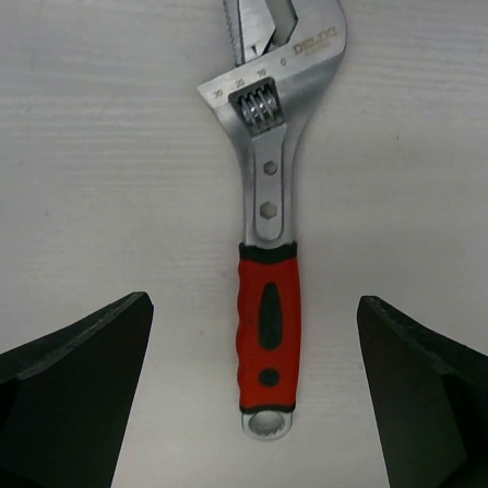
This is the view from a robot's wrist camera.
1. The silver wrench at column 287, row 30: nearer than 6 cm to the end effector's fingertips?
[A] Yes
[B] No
B
